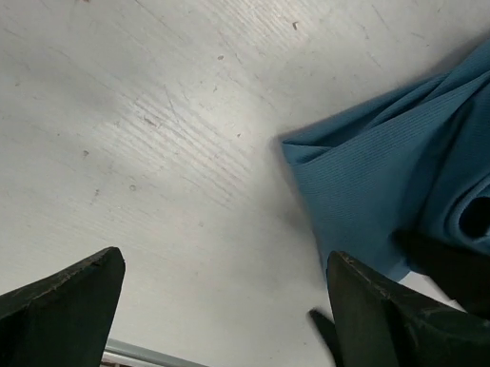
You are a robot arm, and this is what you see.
**Question:** How far must I translate sideways so my jaws align with the cloth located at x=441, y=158? Roughly is fine.
**Answer:** right: 14 cm

